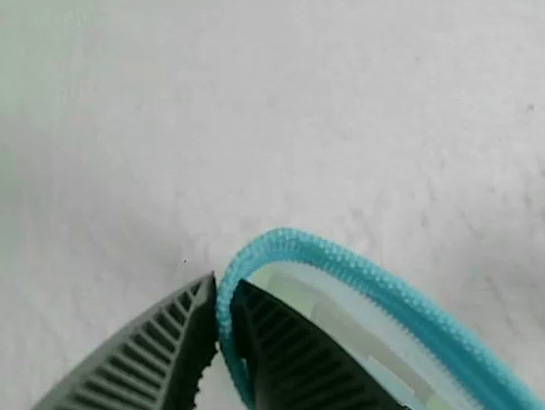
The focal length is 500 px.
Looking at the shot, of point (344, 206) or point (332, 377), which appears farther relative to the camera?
point (344, 206)

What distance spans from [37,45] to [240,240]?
0.181 metres

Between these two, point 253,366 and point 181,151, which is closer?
point 253,366

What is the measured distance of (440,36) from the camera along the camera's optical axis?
13.31 inches

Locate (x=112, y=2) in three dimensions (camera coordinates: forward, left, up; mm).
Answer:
(321, 105, 133)

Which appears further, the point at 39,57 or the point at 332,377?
the point at 39,57

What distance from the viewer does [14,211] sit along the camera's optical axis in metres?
0.298

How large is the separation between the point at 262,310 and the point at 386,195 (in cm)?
21.7

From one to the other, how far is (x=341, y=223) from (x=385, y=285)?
47 millimetres

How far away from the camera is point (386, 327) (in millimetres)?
281

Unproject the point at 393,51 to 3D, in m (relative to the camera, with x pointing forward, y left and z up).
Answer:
(0.334, -0.080, 0.102)

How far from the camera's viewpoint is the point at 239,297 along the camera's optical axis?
0.411 ft

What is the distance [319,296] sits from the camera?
28.0cm

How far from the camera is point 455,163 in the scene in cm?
32.6

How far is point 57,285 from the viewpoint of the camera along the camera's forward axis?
0.295 m

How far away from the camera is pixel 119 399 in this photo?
85 millimetres

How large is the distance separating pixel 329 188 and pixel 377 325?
0.285ft

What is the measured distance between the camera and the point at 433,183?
323mm

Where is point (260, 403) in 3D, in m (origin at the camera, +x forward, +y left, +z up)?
(0.097, 0.002, -0.038)

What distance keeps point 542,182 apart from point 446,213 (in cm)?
6.6

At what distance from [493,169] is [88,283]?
0.860ft
